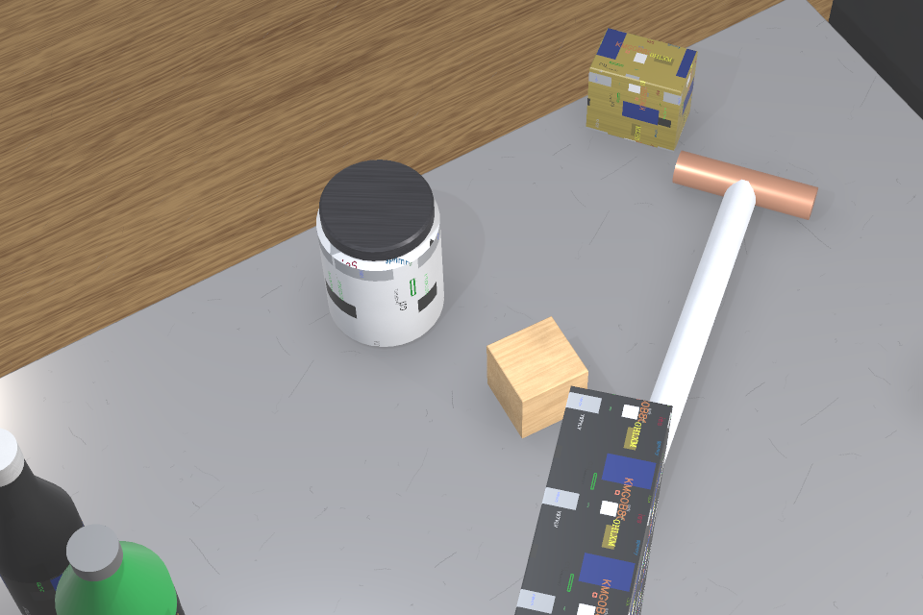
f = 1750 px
Between the hammer at 718,260 and the surface at 527,48, the one lying at greater depth is the surface at 527,48.
The photo places the box at 640,89 at a depth of 136 cm.
The photo places the jar at 381,253 at a depth of 121 cm.
